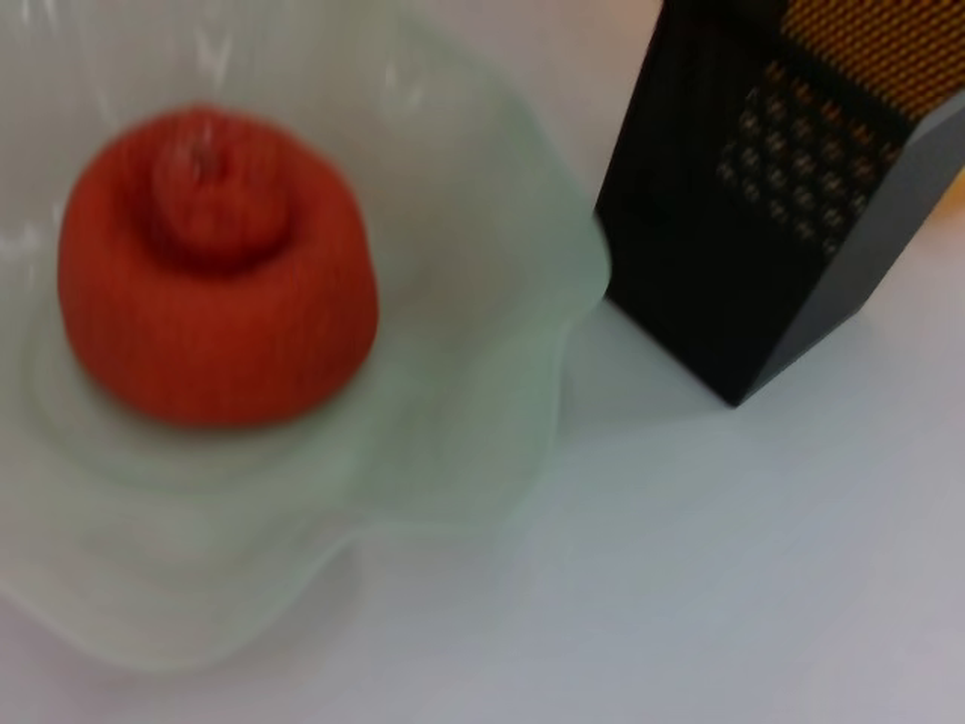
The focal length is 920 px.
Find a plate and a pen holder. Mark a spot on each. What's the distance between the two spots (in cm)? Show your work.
Plate: pixel (453, 438), depth: about 24.1 cm
Pen holder: pixel (754, 228), depth: about 23.8 cm
Gap across the image: about 9.5 cm
Depth gap = 24.1 - 23.8 = 0.3 cm
Total distance = sqrt(gap across the image^2 + depth gap^2) = sqrt(9.5^2 + 0.3^2) = 9.5 cm
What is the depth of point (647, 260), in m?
0.273
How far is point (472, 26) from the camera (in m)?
0.387
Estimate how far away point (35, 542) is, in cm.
22.6
